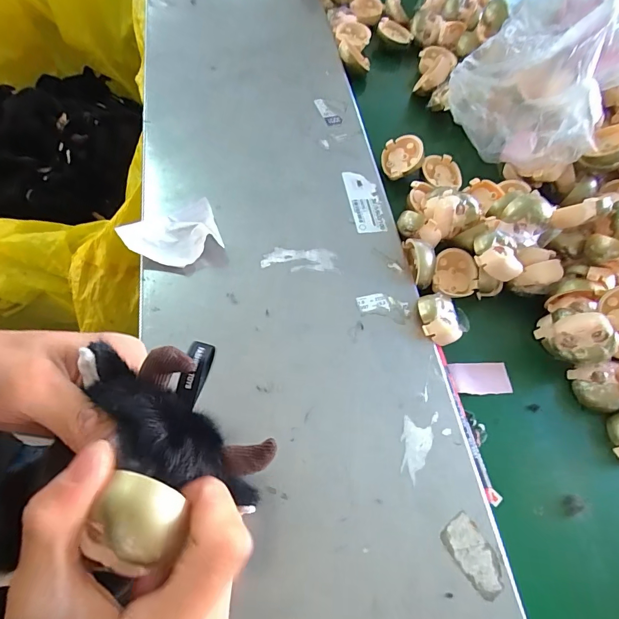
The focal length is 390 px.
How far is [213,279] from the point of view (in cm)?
34.0

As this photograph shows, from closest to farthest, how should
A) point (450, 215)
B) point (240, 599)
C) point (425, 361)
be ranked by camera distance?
point (240, 599)
point (425, 361)
point (450, 215)

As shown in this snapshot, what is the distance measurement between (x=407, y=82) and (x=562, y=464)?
0.497 m

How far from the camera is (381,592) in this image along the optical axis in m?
0.251

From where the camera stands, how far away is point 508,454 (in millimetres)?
326

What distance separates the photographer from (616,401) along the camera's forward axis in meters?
0.341

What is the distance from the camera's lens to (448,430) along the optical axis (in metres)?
0.301

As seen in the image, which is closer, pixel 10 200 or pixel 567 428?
pixel 567 428

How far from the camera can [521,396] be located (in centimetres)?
35.6

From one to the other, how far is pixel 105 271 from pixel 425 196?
1.262 ft

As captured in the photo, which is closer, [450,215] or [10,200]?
[450,215]

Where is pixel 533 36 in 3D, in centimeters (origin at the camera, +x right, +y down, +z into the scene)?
(24.4, -29.8, 42.6)

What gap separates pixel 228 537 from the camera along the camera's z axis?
0.141 meters

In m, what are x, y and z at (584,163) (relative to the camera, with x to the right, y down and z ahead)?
(0.290, -0.154, 0.412)

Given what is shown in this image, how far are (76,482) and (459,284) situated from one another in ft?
1.122

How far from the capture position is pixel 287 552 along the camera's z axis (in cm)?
25.7

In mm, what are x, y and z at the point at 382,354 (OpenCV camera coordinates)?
(60, 37, 322)

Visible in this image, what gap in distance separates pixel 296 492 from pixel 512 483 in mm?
180

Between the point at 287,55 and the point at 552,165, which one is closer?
the point at 552,165

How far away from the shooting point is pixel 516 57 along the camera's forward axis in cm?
41.7

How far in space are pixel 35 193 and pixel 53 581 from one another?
0.689 meters

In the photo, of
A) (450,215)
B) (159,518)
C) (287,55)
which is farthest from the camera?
(287,55)

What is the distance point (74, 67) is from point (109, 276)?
60.4cm
